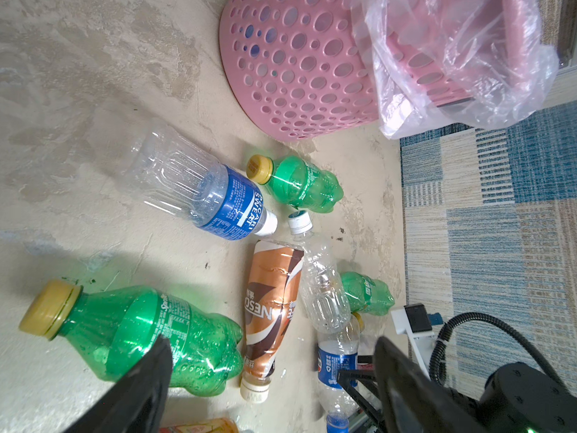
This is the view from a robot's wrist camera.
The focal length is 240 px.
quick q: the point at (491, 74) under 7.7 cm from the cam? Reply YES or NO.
NO.
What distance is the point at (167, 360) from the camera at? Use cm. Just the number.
8.8
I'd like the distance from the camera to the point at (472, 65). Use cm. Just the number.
16.6
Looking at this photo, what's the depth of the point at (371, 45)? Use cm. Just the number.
18.6
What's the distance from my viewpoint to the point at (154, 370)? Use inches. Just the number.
3.1
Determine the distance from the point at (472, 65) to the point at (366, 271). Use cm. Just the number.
42.9
